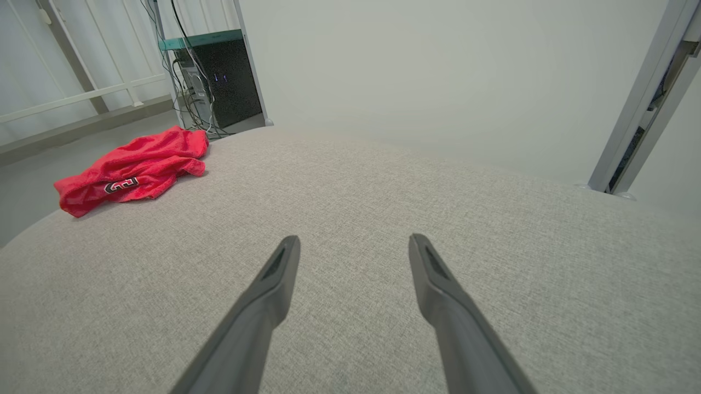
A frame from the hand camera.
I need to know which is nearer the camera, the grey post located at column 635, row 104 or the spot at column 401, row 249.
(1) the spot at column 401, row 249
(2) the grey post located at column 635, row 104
(1)

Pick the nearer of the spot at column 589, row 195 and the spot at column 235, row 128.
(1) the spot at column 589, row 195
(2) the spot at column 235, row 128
(1)

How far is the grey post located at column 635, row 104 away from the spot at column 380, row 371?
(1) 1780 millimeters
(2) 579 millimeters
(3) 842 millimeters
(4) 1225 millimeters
(2)

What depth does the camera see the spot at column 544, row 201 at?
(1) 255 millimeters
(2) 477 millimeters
(1)

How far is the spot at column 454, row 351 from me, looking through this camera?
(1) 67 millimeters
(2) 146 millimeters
(1)

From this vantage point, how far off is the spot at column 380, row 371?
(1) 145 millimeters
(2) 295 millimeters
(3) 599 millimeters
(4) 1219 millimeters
(1)

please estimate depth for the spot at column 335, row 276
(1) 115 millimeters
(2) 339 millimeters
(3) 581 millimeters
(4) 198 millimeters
(4)

